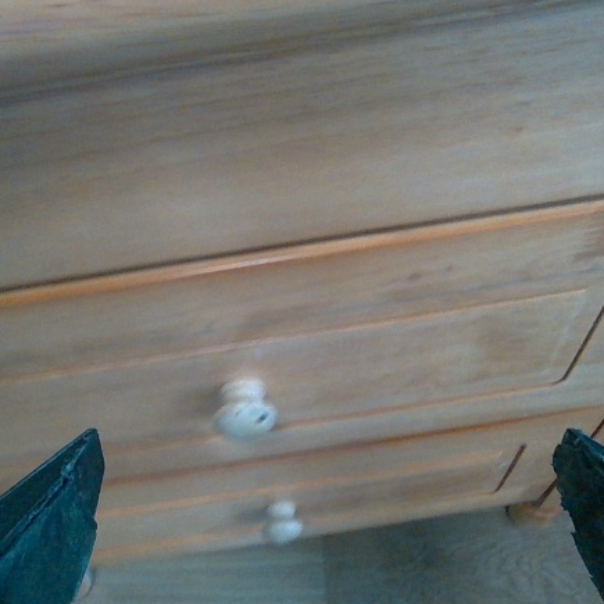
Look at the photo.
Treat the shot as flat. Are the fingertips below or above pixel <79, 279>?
Below.
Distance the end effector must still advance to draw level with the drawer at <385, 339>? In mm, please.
About 103 mm.
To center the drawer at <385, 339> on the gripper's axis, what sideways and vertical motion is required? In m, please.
0.034 m right, 0.042 m down.
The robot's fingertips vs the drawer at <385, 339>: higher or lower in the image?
Lower.
